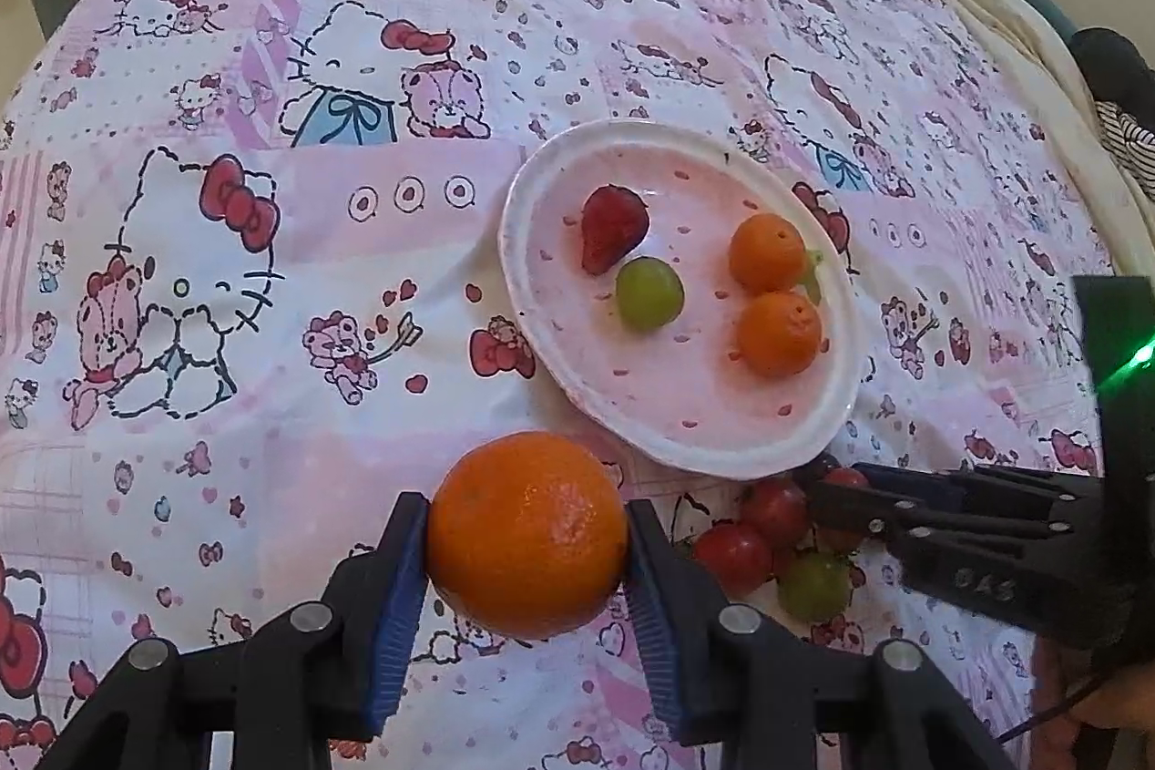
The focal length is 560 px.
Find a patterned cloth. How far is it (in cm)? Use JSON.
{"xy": [218, 313], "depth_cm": 20.9}
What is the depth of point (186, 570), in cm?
15.9
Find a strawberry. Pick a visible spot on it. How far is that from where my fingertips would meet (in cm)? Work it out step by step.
Where the fingertips would meet: pixel (522, 516), depth ≈ 13.1 cm
Strawberry: pixel (612, 219), depth ≈ 25.3 cm
Forward = object depth - fingertip depth = 25.3 - 13.1 = 12.2 cm
Right of the fingertips ≈ 4.2 cm
Down from the fingertips ≈ -10.5 cm
Distance = √(forward² + right² + down²) = √(12.2² + 4.2² + (-10.5)²) = 16.6 cm
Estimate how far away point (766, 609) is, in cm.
21.1
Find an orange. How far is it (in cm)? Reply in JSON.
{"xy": [526, 518], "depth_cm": 9.8}
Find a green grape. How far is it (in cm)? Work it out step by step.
Position in the image: (648, 288)
Edge pixels: (649, 257), (649, 331)
Size in the image = 331 - 257 = 74 px
True size ≈ 3.4 cm
Distance from the camera = focal length × true size / size in the image = 560 × 3.4 / 74 = 25.7 cm
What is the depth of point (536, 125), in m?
0.281
